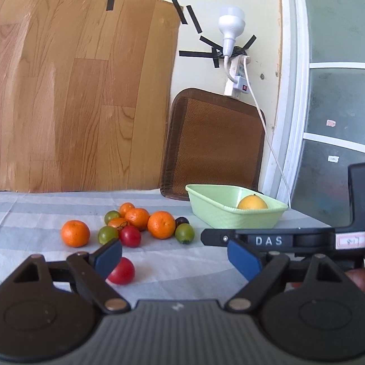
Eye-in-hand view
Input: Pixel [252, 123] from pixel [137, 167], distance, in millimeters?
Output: 409
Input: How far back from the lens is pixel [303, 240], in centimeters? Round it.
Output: 15
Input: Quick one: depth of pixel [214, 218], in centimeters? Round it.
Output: 35
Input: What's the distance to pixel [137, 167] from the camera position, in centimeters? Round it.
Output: 55
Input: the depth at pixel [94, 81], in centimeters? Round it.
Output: 44
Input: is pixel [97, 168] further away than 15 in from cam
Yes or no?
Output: Yes
